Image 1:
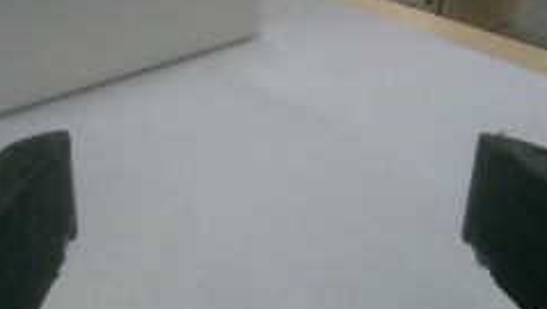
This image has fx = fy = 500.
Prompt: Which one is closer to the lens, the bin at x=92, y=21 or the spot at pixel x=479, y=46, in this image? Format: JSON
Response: {"answer": "bin at x=92, y=21"}

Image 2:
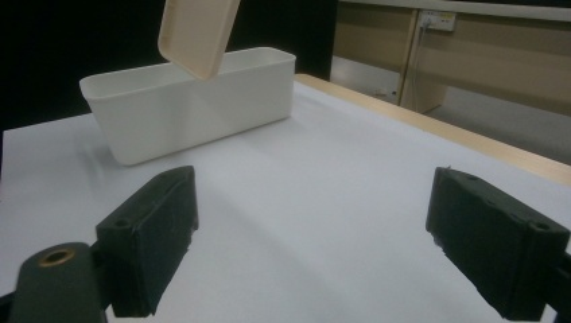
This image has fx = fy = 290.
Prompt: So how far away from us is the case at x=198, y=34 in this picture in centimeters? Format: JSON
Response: {"answer_cm": 28.5}

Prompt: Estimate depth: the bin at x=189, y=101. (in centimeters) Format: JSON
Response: {"answer_cm": 36.0}

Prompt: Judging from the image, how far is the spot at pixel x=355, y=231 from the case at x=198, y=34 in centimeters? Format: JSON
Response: {"answer_cm": 24.2}

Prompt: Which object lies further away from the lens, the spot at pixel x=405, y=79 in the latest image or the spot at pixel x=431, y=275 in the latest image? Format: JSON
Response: {"answer": "spot at pixel x=405, y=79 in the latest image"}

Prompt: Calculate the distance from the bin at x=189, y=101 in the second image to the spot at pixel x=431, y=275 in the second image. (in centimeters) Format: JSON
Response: {"answer_cm": 31.3}

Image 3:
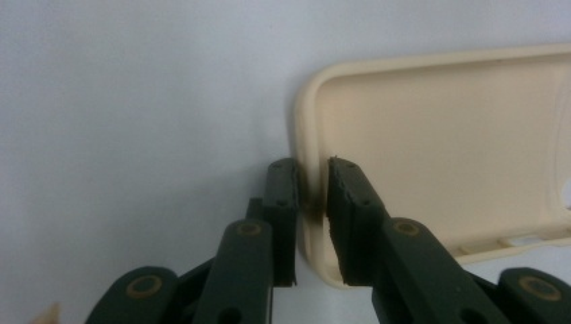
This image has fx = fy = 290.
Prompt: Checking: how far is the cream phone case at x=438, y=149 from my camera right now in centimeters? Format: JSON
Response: {"answer_cm": 11.5}

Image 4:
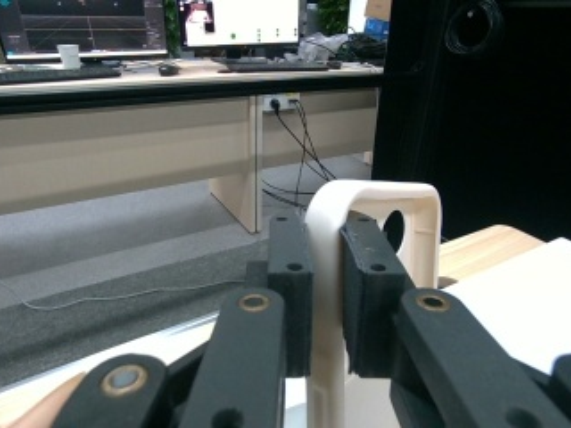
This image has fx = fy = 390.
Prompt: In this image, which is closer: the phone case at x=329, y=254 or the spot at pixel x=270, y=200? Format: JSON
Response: {"answer": "phone case at x=329, y=254"}

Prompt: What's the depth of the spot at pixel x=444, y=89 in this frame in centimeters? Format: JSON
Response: {"answer_cm": 133.2}

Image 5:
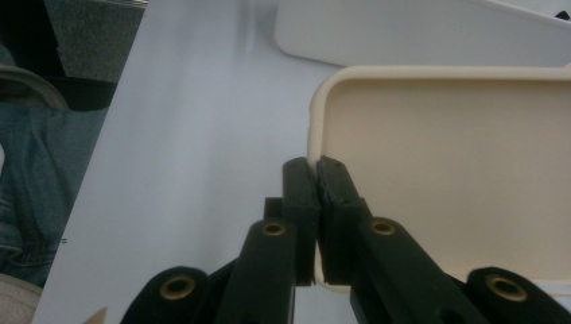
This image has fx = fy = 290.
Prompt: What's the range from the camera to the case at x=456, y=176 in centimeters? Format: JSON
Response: {"answer_cm": 10.3}

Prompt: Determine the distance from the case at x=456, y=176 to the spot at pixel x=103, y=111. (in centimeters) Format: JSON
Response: {"answer_cm": 35.1}

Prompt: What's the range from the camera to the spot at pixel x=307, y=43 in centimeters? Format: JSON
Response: {"answer_cm": 25.6}

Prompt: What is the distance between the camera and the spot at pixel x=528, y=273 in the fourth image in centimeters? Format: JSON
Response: {"answer_cm": 52.6}

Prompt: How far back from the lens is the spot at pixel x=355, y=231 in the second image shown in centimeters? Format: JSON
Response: {"answer_cm": 26.8}

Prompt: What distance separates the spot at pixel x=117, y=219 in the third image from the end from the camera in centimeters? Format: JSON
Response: {"answer_cm": 10.1}

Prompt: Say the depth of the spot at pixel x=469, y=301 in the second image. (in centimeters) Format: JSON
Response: {"answer_cm": 20.8}

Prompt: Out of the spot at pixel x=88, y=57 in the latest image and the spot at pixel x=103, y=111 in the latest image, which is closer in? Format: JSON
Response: {"answer": "spot at pixel x=103, y=111 in the latest image"}

